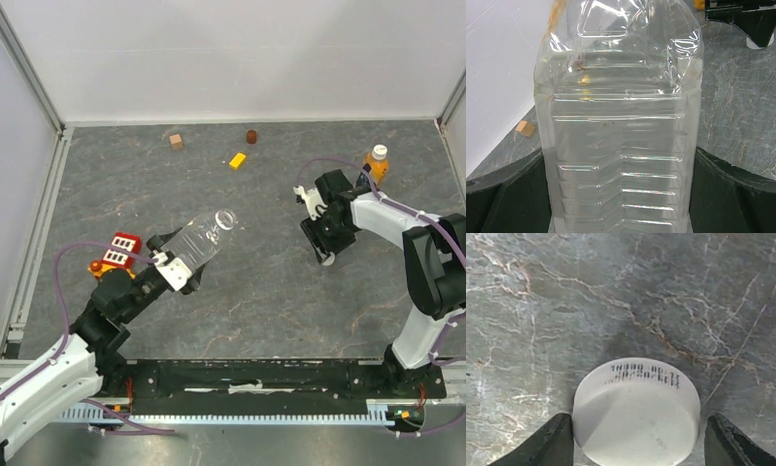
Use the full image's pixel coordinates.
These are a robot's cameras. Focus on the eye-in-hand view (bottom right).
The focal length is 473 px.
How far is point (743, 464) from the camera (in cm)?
10.0
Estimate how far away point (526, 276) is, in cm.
12.6
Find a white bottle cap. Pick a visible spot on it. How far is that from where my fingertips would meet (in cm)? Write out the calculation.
Where the fingertips would meet: at (638, 421), depth: about 15.0 cm
White bottle cap: at (636, 416), depth: about 13.8 cm
Forward = object depth - fingertip depth = 13.8 - 15.0 = -1.2 cm
Right of the fingertips: about 0.0 cm
Down from the fingertips: about -0.3 cm
Straight-line distance = sqrt(forward^2 + right^2 + down^2) = sqrt((-1.2)^2 + 0.0^2 + (-0.3)^2) = 1.2 cm
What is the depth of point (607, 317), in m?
0.132
